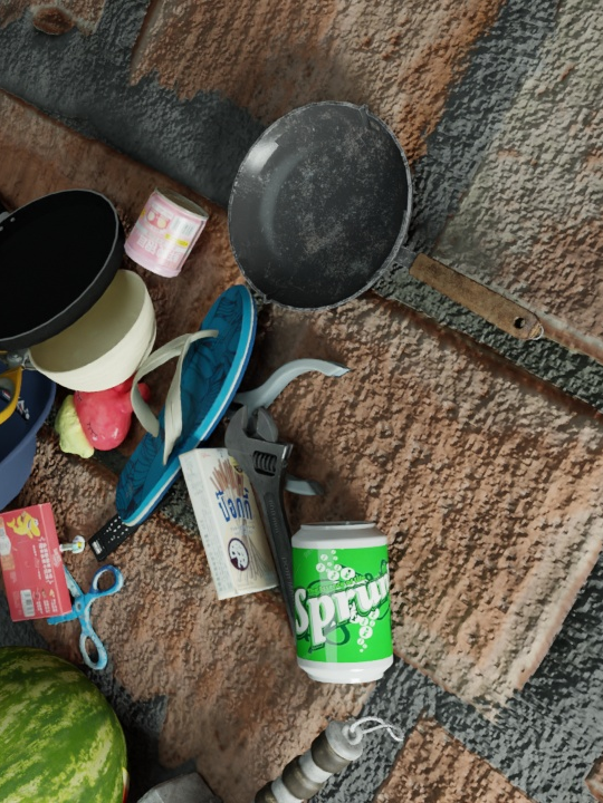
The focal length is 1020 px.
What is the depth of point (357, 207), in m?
0.939
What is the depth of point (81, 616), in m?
1.192
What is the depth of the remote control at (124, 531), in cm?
116.0
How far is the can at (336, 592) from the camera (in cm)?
94.8
